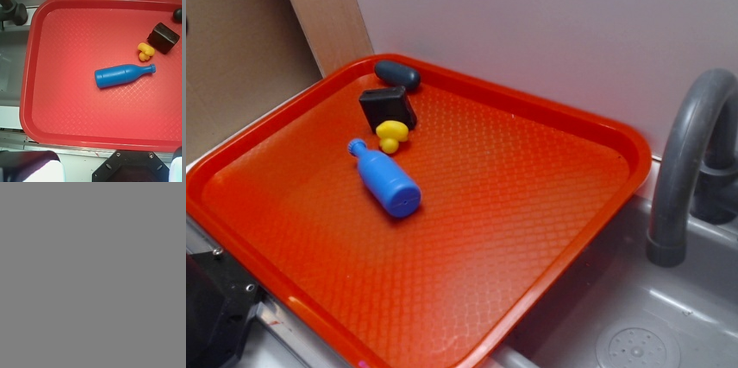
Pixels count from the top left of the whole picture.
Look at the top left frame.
Planning a pinch grasp: is the blue bottle at <123, 75> narrower than the 2.3 in finger gap? (yes/no)
Yes
How long is the blue bottle at <123, 75> (inches)? A rough figure will do.
5 in
Q: distance between the yellow toy at <145, 51> and the blue bottle at <123, 75> (inches)? A rough figure will do.
3 in
